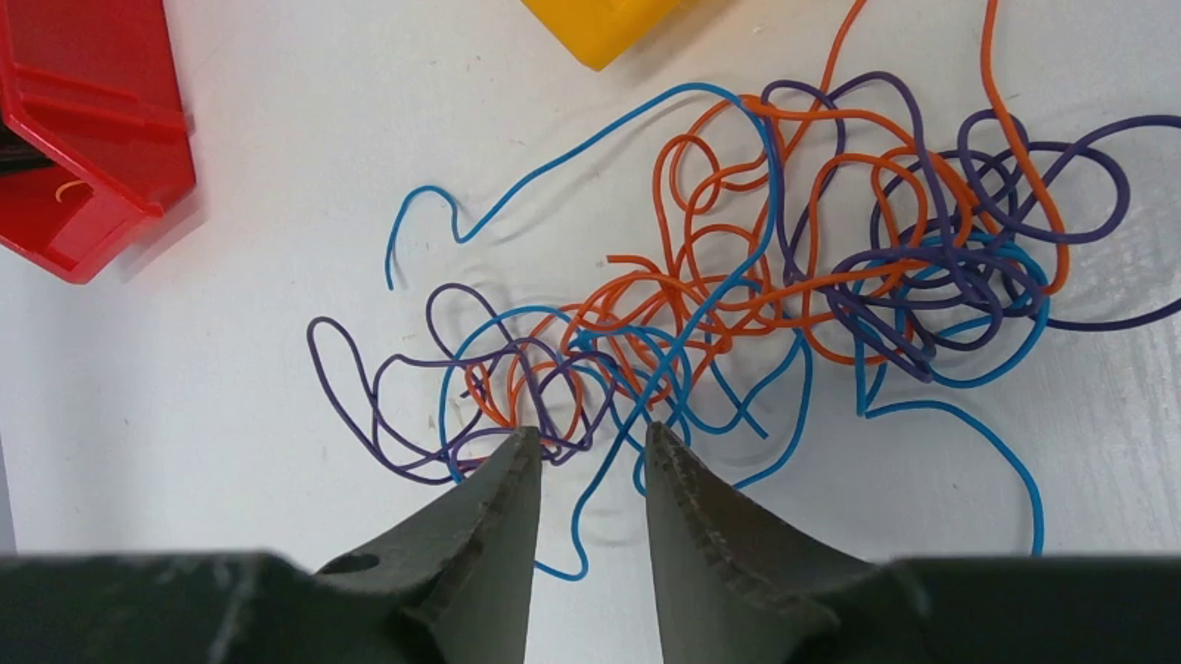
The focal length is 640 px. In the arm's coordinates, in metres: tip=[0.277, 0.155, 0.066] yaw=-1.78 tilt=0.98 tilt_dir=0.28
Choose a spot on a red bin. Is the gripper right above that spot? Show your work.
Red bin: pixel (74, 70)
Going straight down, the gripper lands at: (695, 410)
Gap right in the picture ≈ -0.302 m
Gap up in the picture ≈ 0.151 m
Picture right, in the arm's axes = (cos(yaw), sin(yaw)) = (cos(-1.78), sin(-1.78)) = (-0.208, -0.978)
Picture up, in the arm's axes = (-sin(yaw), cos(yaw)) = (0.978, -0.208)
Move = gap right × picture right + gap up × picture up = -0.302 × (-0.208, -0.978) + 0.151 × (0.978, -0.208) = (0.210, 0.264) m
New position = tip + move = (0.277, 0.155) + (0.210, 0.264) = (0.487, 0.419) m
Distance to move = √(0.210² + 0.264²) = 0.337 m
Lined up (within 0.02 m)? 0.337 ≥ 0.02, so no
